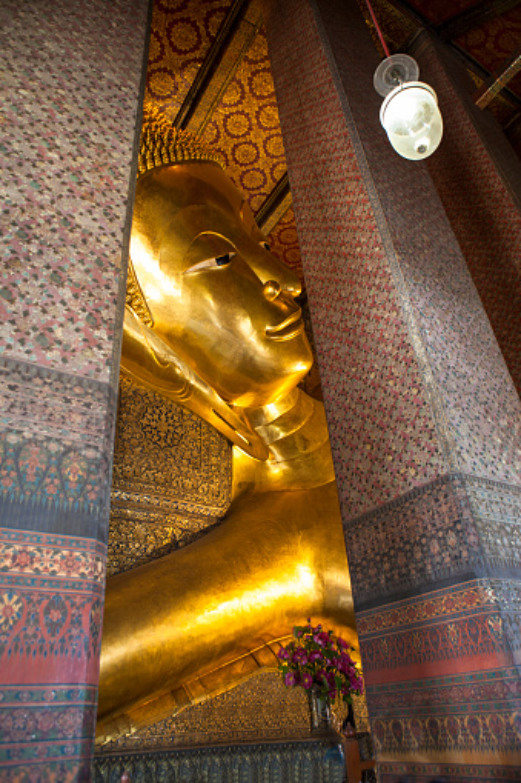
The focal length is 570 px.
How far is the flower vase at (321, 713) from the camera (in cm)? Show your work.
Edges: (314, 685), (323, 736)
True size ≈ 26.1 cm
Size in the image = √((323 - 314)² + (736 - 685)²) = 52 px
Distance = focal length × true size / size in the image = 570 × 26.1 / 52 = 286.1 cm
